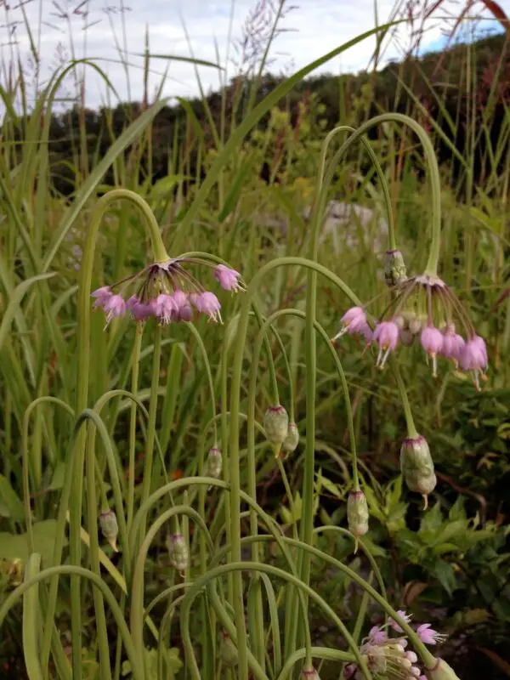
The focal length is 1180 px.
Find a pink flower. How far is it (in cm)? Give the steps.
Location: (474, 358)
Edge pixels: (473, 336), (477, 388)
Span in the image = sqrt((477 - 473)^2 + (388 - 336)^2) = 52 px
True span ≈ 1.4 cm
Depth = focal length * true span / span in the image = 1180 * 1.4 / 52 = 31.8 cm
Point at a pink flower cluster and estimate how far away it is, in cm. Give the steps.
Location: (167, 295)
Edge pixels: (93, 305), (241, 286)
Span in the image = sqrt((241 - 93)^2 + (305 - 286)^2) = 149 px
True span ≈ 4.3 cm
Depth = focal length * true span / span in the image = 1180 * 4.3 / 149 = 34.1 cm
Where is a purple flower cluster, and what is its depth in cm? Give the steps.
Location: (425, 323)
Edge pixels: (348, 309), (484, 343)
Span in the image = sqrt((484 - 348)^2 + (343 - 309)^2) = 140 px
True span ≈ 3.7 cm
Depth = focal length * true span / span in the image = 1180 * 3.7 / 140 = 31.2 cm
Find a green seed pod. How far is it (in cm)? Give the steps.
Location: (417, 466)
Edge pixels: (410, 437), (426, 507)
Span in the image = sqrt((426 - 410)^2 + (507 - 437)^2) = 72 px
True span ≈ 2.0 cm
Depth = focal length * true span / span in the image = 1180 * 2.0 / 72 = 32.8 cm
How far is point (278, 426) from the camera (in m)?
0.356
